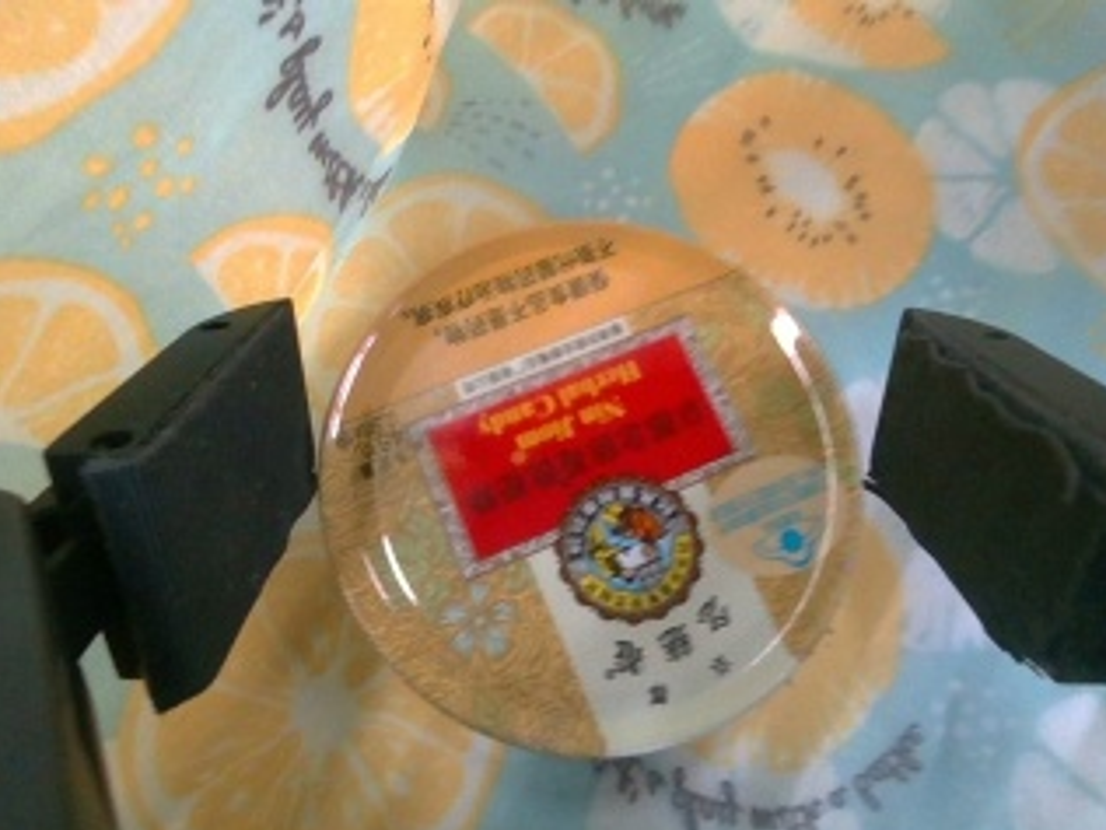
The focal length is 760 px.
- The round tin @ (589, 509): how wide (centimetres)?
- 5.7cm
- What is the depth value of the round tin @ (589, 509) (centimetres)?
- 7.9cm
